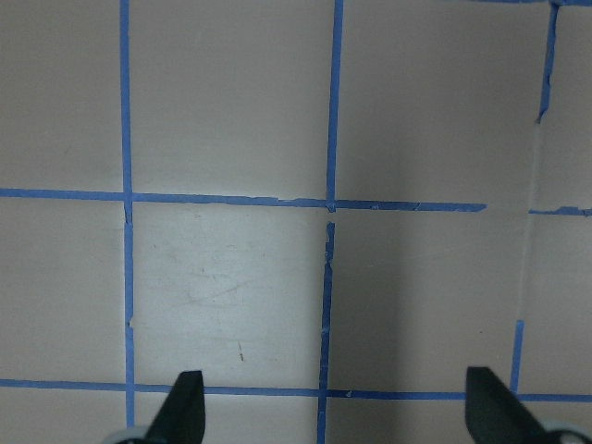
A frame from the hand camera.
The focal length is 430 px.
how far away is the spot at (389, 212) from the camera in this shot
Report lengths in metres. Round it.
0.51

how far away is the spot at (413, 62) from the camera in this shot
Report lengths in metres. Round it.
0.49

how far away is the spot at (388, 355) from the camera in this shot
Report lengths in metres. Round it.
0.53

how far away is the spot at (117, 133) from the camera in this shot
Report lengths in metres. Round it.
0.49

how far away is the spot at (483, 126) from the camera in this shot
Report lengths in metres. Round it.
0.50

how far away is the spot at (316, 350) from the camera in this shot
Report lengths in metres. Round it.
0.53

